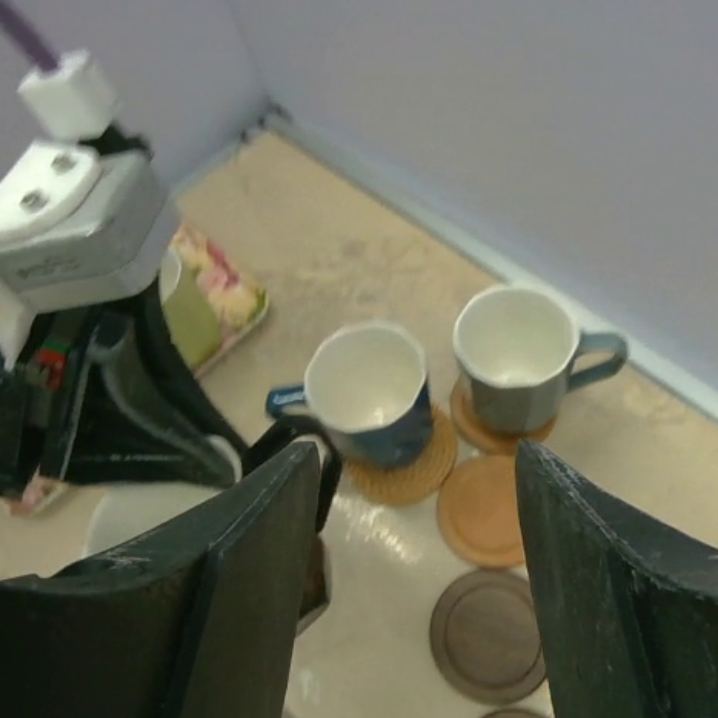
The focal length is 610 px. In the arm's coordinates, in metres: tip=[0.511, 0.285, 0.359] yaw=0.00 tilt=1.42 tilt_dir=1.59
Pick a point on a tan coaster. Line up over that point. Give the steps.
Tan coaster: pixel (405, 485)
Going straight down, the gripper lands at: (478, 641)
Error right in the picture: about -0.053 m
Error up in the picture: about 0.119 m
Picture right, in the arm's axes = (cos(yaw), sin(yaw)) = (cos(0.00), sin(0.00)) = (1.000, 0.000)
Picture up, in the arm's axes = (-sin(yaw), cos(yaw)) = (0.000, 1.000)
Move = error right * picture right + error up * picture up = -0.053 * (1.000, 0.000) + 0.119 * (0.000, 1.000) = (-0.053, 0.119) m
Target = tip + move = (0.511, 0.285) + (-0.053, 0.119) = (0.458, 0.404) m
Length of the move = sqrt((-0.053)^2 + 0.119^2) = 0.130 m
Already lined up (within 0.02 m)? 0.130 >= 0.02, so no
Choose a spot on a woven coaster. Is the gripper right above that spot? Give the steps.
Woven coaster: pixel (491, 442)
Going straight down, the gripper lands at: (478, 641)
Error right in the picture: about 0.018 m
Error up in the picture: about 0.151 m
Picture right, in the arm's axes = (cos(yaw), sin(yaw)) = (cos(0.00), sin(0.00)) = (1.000, 0.000)
Picture up, in the arm's axes = (-sin(yaw), cos(yaw)) = (0.000, 1.000)
Move = error right * picture right + error up * picture up = 0.018 * (1.000, 0.000) + 0.151 * (0.000, 1.000) = (0.018, 0.151) m
Target = tip + move = (0.511, 0.285) + (0.018, 0.151) = (0.529, 0.436) m
Length of the move = sqrt(0.018^2 + 0.151^2) = 0.152 m
Lined up (within 0.02 m)? 0.152 >= 0.02, so no
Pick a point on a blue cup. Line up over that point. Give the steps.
Blue cup: pixel (365, 388)
Going straight down, the gripper lands at: (478, 641)
Error right in the picture: about -0.069 m
Error up in the picture: about 0.157 m
Picture right, in the arm's axes = (cos(yaw), sin(yaw)) = (cos(0.00), sin(0.00)) = (1.000, 0.000)
Picture up, in the arm's axes = (-sin(yaw), cos(yaw)) = (0.000, 1.000)
Move = error right * picture right + error up * picture up = -0.069 * (1.000, 0.000) + 0.157 * (0.000, 1.000) = (-0.069, 0.157) m
Target = tip + move = (0.511, 0.285) + (-0.069, 0.157) = (0.442, 0.442) m
Length of the move = sqrt((-0.069)^2 + 0.157^2) = 0.171 m
Already lined up (within 0.02 m)? 0.171 >= 0.02, so no
